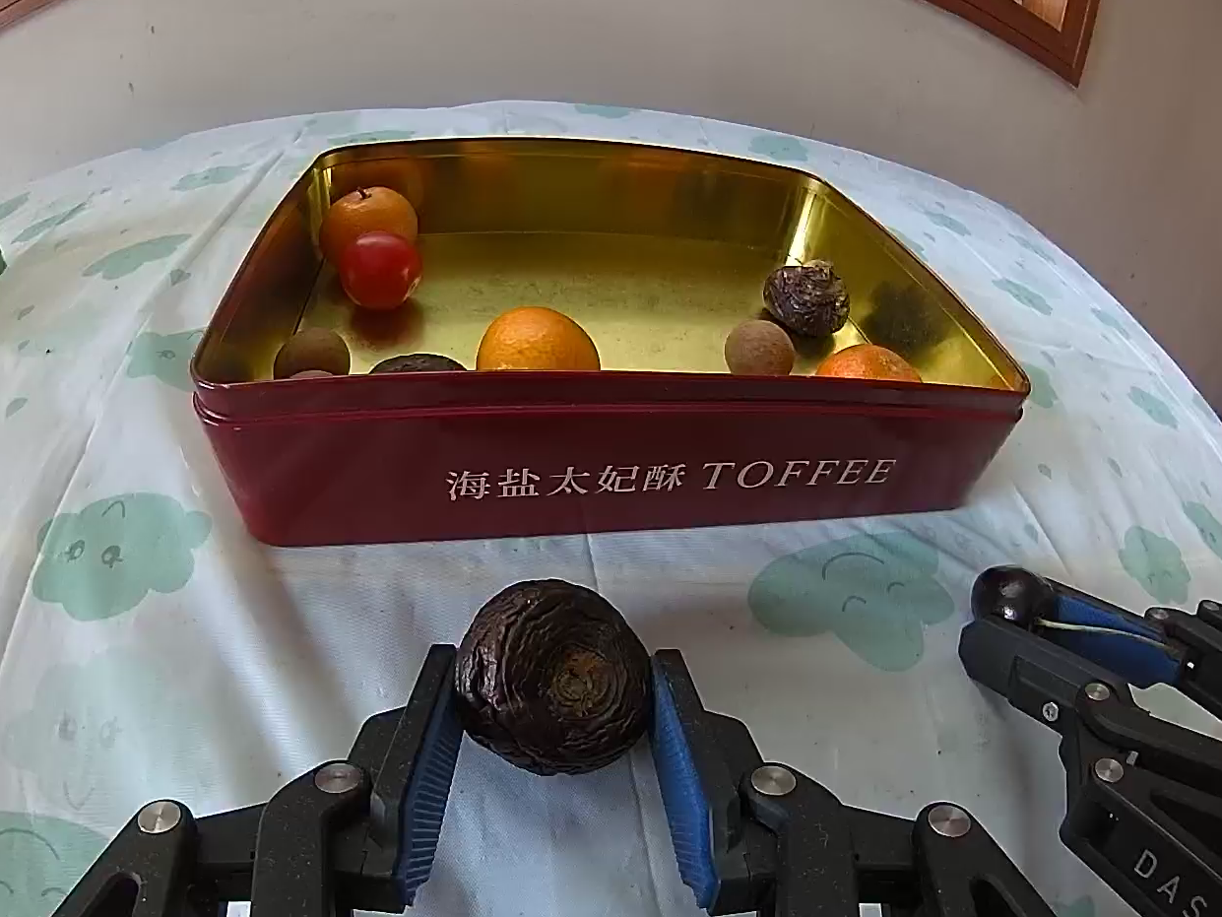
Operator: one word, left or right: which side of the orange at [868, 362] is the red fruit at [380, 269] on in the picture?
Robot: left
Operator: To reach where the orange at [868, 362] sits, must the wrinkled dark fruit at [552, 689] move closer to the camera or farther from the camera?
Robot: farther
Operator: Moving the toffee tin at [610, 471] horizontally to reach the orange at [868, 362]: right or left?
Robot: right
Operator: To put the orange at [868, 362] where the wrinkled dark fruit at [552, 689] is, should it go right or left in the photo?
Robot: left
Operator: Moving the toffee tin at [610, 471] toward the wrinkled dark fruit at [552, 689]: up or down, as seen in the picture?
Robot: down
Operator: Fingers open to 80 millimetres. Is the wrinkled dark fruit at [552, 689] too wide for them? Reply YES or NO.
Robot: NO
Operator: in the photo, does the toffee tin at [610, 471] have to go down or up to get to the red fruit at [380, 269]?
Robot: up
